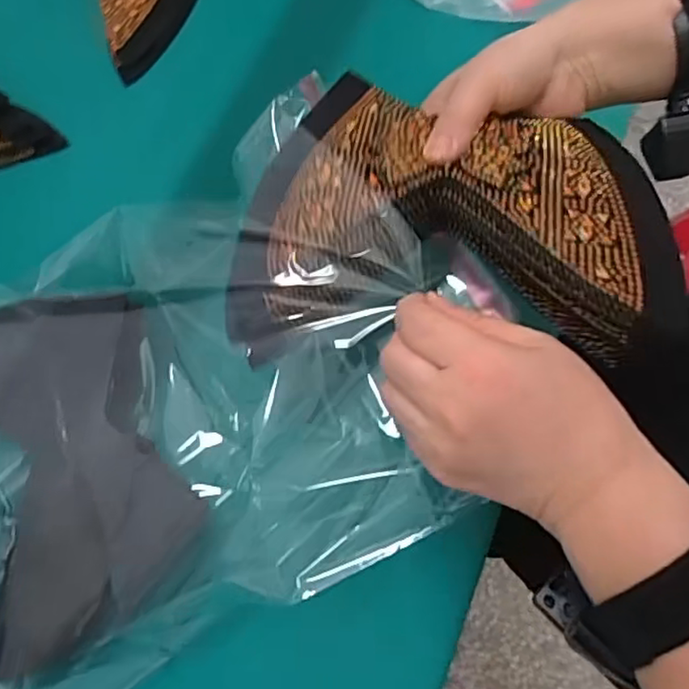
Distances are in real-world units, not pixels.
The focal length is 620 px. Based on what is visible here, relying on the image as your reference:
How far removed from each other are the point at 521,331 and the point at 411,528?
0.450 feet

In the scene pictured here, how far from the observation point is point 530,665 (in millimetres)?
1104

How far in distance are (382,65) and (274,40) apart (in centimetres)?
9.9

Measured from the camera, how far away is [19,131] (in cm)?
43.4

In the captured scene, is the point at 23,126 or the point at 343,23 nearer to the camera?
the point at 23,126

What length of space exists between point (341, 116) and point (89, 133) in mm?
364

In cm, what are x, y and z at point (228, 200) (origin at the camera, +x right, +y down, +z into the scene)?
(-7.7, -9.6, 39.2)

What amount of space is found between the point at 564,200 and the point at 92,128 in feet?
1.597

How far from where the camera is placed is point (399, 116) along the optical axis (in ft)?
1.148

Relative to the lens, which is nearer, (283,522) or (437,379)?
(437,379)

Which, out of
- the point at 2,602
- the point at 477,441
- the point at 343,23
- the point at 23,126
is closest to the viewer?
the point at 477,441

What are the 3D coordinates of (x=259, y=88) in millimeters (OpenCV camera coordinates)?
(-80, -241, 551)

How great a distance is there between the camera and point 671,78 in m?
0.335

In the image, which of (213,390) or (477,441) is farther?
(213,390)

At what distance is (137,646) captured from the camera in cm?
36.7

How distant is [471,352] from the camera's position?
0.258m

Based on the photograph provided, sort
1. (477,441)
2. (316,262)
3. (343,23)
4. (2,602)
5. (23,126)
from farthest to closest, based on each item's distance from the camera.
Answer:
(343,23)
(23,126)
(2,602)
(316,262)
(477,441)

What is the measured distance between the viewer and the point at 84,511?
392mm

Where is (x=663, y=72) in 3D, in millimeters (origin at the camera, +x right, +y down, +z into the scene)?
(167, -145, 333)

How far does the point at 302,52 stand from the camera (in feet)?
1.755

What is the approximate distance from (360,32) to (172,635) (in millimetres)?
480

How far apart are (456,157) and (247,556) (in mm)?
250

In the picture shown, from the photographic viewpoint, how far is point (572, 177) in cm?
31.7
